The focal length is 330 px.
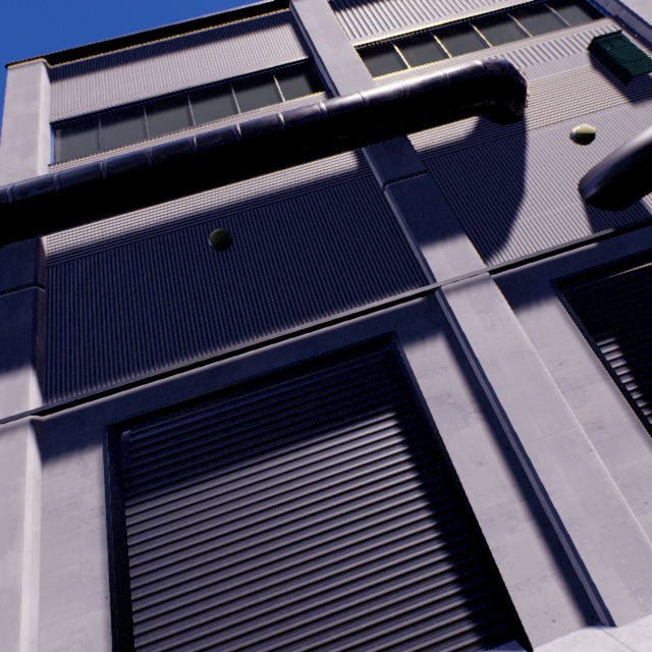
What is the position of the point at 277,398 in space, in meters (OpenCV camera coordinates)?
(-0.83, 1.26, 5.62)

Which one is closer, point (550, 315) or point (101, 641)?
point (101, 641)

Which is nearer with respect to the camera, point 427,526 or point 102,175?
point 427,526

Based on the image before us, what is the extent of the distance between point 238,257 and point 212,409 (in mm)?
2908

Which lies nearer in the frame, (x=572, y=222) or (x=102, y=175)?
(x=102, y=175)

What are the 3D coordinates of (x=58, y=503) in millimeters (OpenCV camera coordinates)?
(-4031, 2680, 4914)

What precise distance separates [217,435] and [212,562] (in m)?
1.78

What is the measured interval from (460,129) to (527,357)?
5436 millimetres

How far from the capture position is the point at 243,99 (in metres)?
8.39

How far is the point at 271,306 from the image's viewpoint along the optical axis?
5977mm

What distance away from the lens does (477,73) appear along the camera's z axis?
251 inches

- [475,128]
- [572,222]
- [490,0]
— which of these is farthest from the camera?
[490,0]

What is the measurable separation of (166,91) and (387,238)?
23.7ft

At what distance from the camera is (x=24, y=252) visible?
6.47 metres

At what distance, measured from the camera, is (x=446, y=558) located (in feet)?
15.3

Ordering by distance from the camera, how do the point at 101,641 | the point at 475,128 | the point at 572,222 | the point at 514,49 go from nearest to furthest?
the point at 101,641 → the point at 572,222 → the point at 475,128 → the point at 514,49

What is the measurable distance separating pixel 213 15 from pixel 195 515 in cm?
1252

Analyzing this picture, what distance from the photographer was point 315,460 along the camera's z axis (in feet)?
17.1

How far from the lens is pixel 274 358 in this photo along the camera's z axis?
5602mm

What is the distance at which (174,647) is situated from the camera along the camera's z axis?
4430 millimetres

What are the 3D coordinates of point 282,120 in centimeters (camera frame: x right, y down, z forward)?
(-81, -386, 613)

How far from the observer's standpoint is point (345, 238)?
6.45m

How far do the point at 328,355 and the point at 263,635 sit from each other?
3969mm
